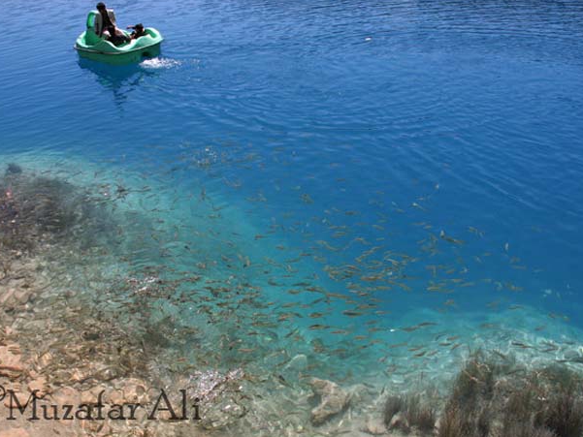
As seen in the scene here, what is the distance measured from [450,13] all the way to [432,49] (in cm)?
681

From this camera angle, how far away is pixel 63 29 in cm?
2677

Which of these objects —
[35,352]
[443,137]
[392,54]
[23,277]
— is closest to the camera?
[35,352]

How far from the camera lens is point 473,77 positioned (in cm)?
1713

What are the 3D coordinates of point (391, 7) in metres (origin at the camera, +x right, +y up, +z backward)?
(5.40, 11.43, -26.82)

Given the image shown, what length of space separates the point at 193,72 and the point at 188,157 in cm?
700

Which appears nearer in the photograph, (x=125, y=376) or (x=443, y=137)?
(x=125, y=376)

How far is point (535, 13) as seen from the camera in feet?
79.9

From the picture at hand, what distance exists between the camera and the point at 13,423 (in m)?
5.72

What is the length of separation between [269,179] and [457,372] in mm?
6673

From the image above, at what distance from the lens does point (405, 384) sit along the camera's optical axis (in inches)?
276

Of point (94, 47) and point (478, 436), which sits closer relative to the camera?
point (478, 436)

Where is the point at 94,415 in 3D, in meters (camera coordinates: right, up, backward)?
(-2.41, -2.41, -6.13)

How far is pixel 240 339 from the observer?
774 centimetres

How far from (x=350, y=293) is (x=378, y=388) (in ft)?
7.07

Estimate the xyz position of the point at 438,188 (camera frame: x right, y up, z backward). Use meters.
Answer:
(3.44, 0.70, -11.55)

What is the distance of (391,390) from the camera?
22.6ft

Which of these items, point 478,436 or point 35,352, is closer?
point 478,436

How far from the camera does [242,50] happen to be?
67.7ft

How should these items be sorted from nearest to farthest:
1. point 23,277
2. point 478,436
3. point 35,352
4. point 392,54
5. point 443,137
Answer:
point 478,436 → point 35,352 → point 23,277 → point 443,137 → point 392,54

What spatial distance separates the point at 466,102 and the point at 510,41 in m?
7.33

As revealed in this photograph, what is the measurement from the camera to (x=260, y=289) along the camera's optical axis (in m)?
8.92

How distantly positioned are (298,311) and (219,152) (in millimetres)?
6510
